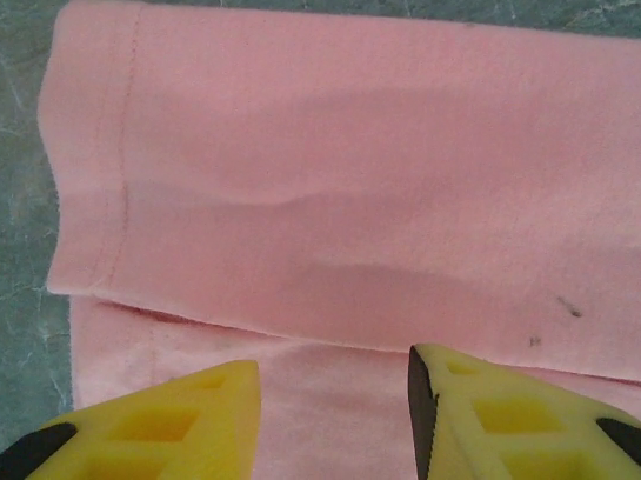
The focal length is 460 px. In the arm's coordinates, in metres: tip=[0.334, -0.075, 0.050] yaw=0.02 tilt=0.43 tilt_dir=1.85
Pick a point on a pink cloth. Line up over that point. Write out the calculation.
Pink cloth: at (318, 182)
Where the gripper would land: (350, 316)
Offset right in the image ≈ -0.008 m
Offset up in the image ≈ 0.038 m
Image right, in the arm's axes = (cos(yaw), sin(yaw)) = (cos(0.02), sin(0.02)) = (1.000, 0.020)
Image up, in the arm's axes = (-sin(yaw), cos(yaw)) = (-0.020, 1.000)
Move = offset right · image right + offset up · image up = -0.008 · (1.000, 0.020) + 0.038 · (-0.020, 1.000) = (-0.009, 0.038) m
Target = tip + move = (0.334, -0.075) + (-0.009, 0.038) = (0.325, -0.037) m
Distance to move = √((-0.009)² + 0.038²) = 0.039 m
Lined up before moving (within 0.02 m)? 0.039 ≥ 0.02, so no
